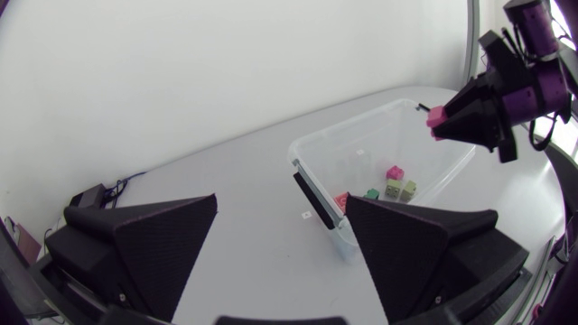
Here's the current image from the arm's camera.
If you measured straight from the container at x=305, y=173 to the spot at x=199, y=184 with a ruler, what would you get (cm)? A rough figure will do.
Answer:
About 38 centimeters
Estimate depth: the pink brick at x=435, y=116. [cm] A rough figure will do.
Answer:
About 19 centimeters
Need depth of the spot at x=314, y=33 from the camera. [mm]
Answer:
About 576 millimeters
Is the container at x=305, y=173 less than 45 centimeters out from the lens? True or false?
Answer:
True
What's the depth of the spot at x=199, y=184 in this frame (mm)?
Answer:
About 540 millimeters
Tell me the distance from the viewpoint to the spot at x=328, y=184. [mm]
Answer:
About 375 millimeters
